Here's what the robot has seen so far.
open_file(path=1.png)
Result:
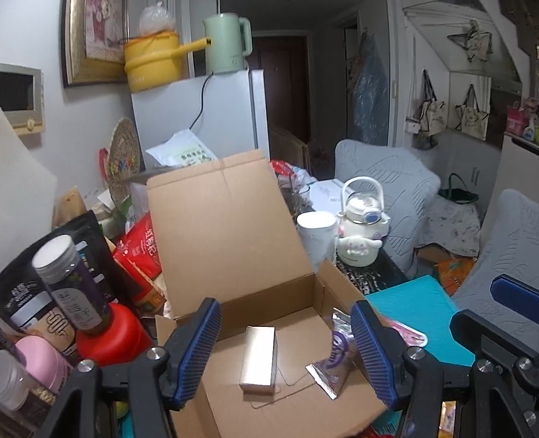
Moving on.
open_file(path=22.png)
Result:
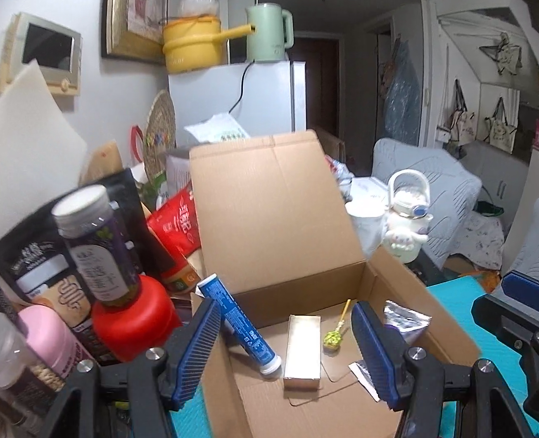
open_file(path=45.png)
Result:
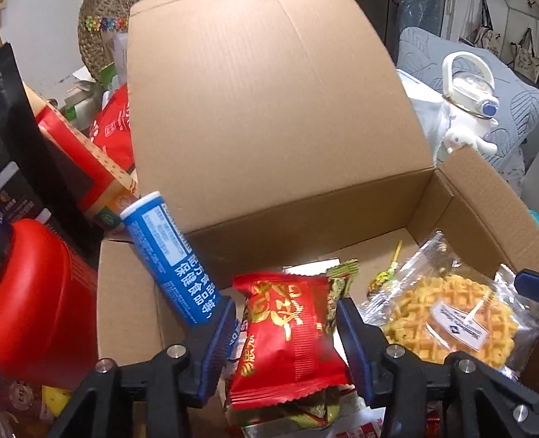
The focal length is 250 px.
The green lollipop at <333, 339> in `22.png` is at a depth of 0.309 m.
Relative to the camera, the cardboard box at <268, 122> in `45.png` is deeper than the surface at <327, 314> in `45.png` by 0.064 m.
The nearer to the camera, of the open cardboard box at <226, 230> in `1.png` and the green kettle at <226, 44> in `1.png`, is the open cardboard box.
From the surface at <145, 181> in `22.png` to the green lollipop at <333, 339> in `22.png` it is 0.504 m.
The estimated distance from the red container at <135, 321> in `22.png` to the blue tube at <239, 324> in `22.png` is 0.123 m.
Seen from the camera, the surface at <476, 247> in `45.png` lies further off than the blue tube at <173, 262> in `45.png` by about 0.024 m.
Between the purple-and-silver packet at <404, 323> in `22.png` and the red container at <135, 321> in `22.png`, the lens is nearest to the red container.
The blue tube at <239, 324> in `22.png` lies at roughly 0.284 m from the camera.
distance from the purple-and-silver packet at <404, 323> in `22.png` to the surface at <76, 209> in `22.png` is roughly 0.359 m
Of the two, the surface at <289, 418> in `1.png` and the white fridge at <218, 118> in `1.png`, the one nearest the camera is the surface at <289, 418> in `1.png`.
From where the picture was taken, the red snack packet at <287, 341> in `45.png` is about 0.086 m away.
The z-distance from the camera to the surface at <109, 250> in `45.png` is 0.119 m.
